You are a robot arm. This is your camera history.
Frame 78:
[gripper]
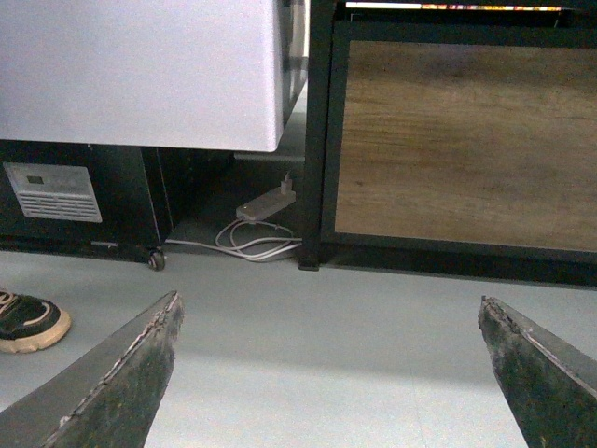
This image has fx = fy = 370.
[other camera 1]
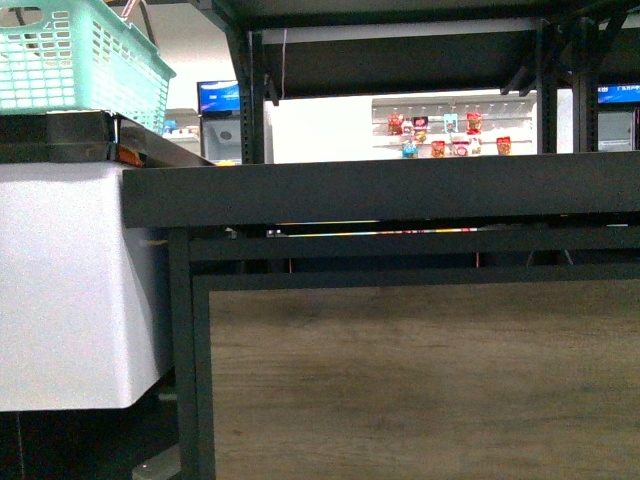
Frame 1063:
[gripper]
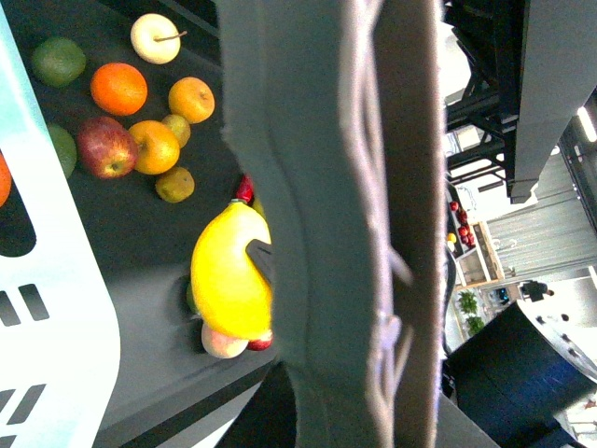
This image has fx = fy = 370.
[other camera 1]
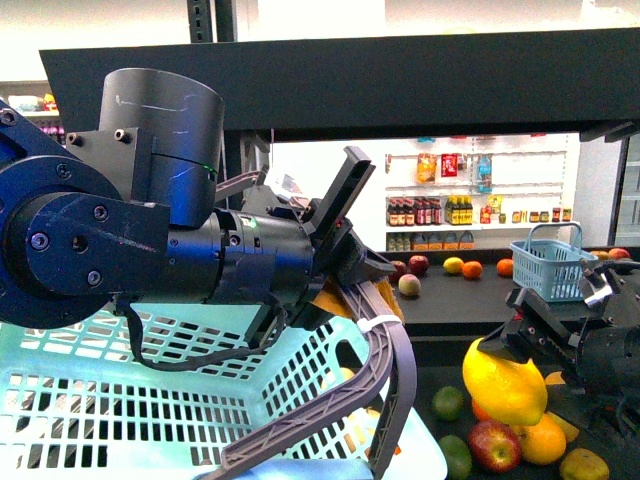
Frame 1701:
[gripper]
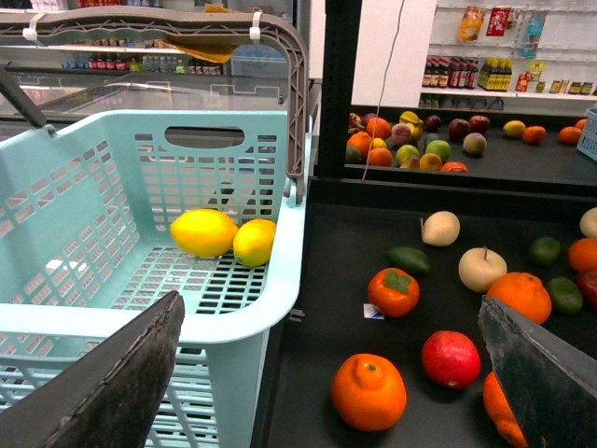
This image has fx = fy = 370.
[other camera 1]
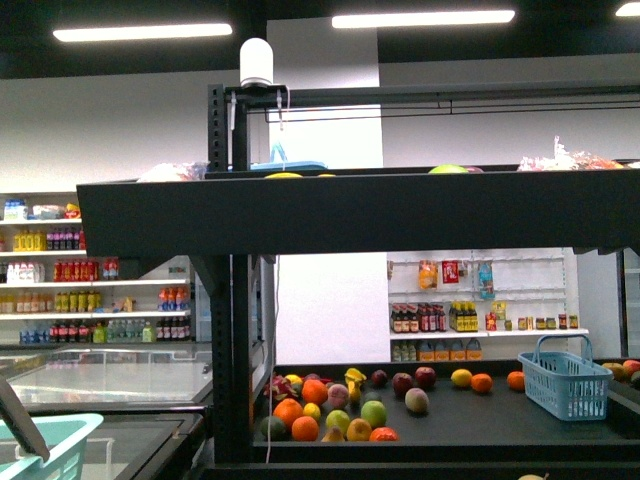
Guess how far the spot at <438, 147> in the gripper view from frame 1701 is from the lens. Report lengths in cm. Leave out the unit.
125.6
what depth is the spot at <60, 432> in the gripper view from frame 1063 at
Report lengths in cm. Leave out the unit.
19.9
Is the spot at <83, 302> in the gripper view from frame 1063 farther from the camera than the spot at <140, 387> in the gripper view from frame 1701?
Yes
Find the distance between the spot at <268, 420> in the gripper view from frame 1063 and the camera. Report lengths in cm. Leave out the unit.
7.0
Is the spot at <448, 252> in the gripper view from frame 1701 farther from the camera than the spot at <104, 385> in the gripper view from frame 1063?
Yes
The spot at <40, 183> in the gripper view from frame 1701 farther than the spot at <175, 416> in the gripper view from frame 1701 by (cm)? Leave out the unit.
11.8
